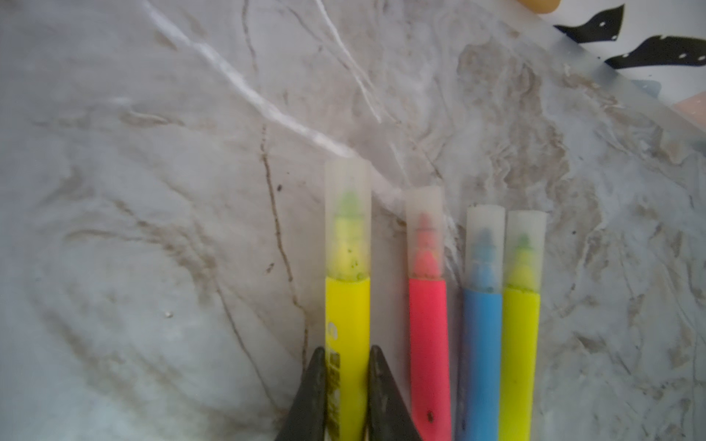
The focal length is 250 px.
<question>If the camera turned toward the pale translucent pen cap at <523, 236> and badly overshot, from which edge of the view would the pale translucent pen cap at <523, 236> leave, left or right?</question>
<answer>left</answer>
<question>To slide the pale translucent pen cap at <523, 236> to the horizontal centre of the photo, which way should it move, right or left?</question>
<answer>left</answer>
